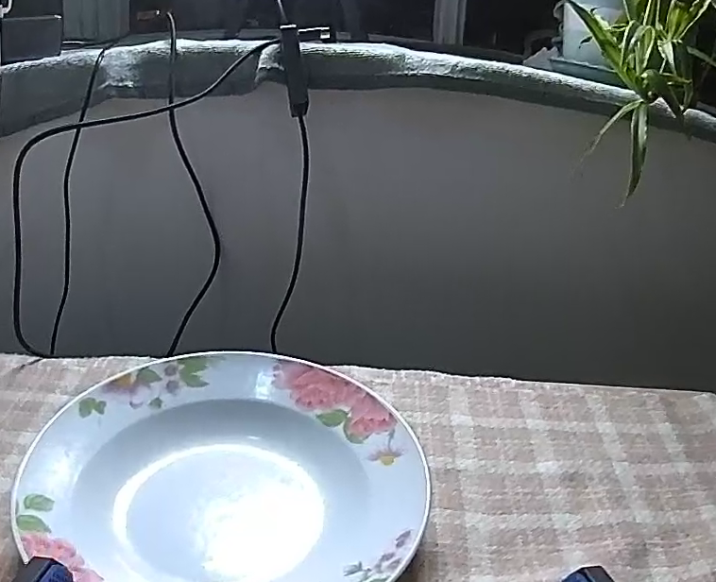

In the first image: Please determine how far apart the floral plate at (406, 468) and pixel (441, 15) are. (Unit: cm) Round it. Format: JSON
{"answer_cm": 104}
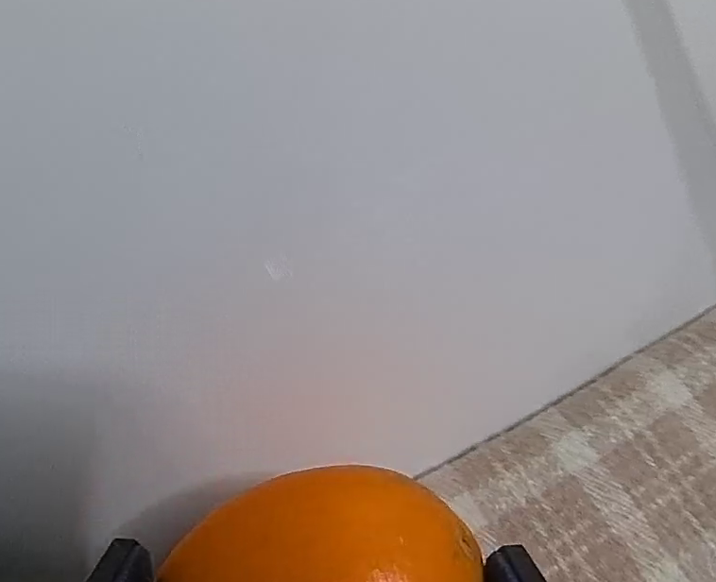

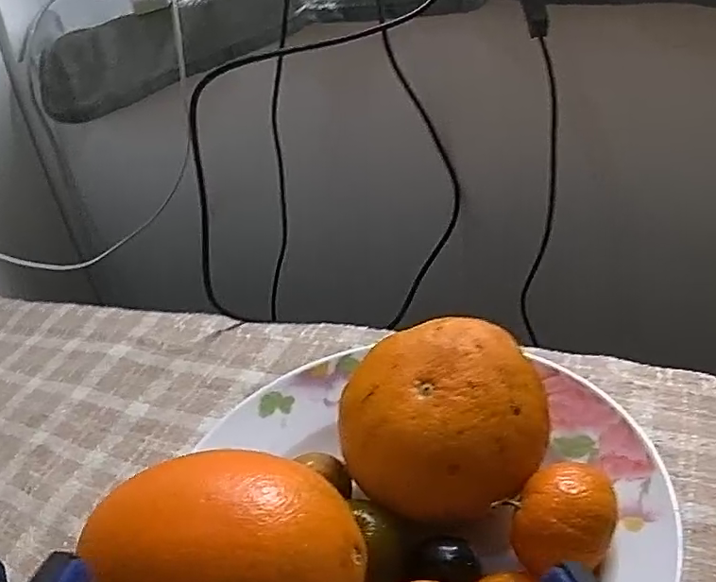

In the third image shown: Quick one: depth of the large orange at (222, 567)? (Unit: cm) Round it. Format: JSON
{"answer_cm": 11}
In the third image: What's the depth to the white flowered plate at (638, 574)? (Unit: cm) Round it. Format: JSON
{"answer_cm": 15}
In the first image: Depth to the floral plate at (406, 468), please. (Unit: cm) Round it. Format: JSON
{"answer_cm": 24}
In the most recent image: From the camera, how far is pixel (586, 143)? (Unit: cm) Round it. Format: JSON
{"answer_cm": 35}
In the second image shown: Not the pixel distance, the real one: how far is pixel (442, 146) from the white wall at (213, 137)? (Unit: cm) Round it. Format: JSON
{"answer_cm": 4}
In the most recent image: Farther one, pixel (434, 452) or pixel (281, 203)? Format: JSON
{"answer": "pixel (281, 203)"}
